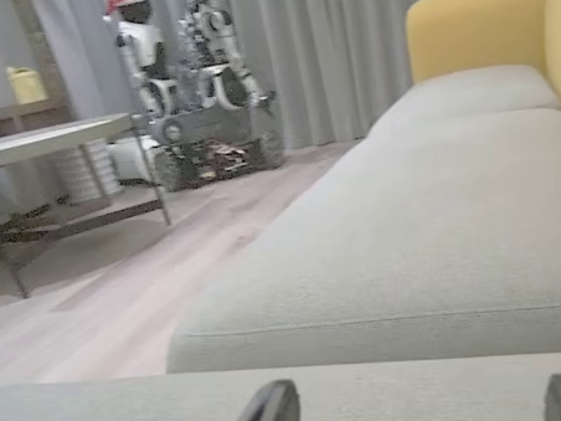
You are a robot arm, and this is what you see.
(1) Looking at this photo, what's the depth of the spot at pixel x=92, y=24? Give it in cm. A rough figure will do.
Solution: 431 centimeters
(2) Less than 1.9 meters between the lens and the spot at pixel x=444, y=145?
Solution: Yes
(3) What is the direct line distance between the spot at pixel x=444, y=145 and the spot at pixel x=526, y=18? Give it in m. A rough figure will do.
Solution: 1.75 meters
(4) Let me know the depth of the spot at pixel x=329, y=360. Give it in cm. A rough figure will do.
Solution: 63 centimeters
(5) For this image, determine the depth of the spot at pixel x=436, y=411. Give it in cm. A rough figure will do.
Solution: 36 centimeters
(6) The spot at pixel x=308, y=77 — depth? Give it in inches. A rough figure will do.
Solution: 156 inches
